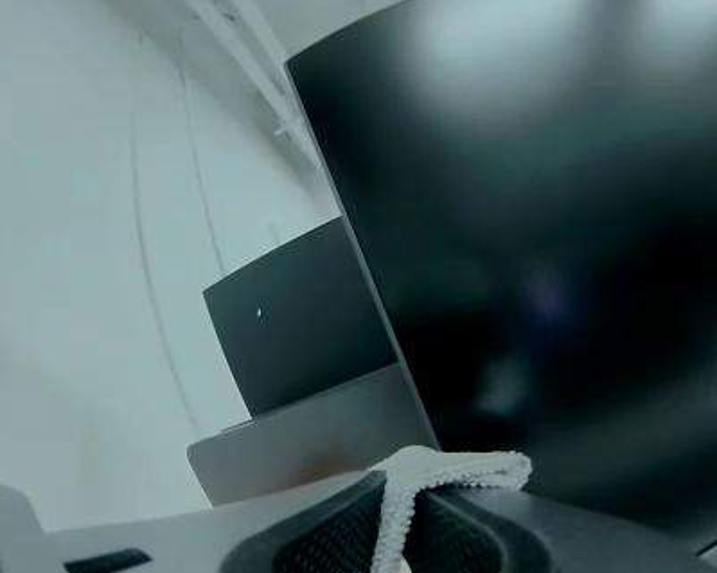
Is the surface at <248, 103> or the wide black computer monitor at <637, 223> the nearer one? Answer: The wide black computer monitor at <637, 223>
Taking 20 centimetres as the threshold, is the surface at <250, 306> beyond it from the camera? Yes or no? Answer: Yes
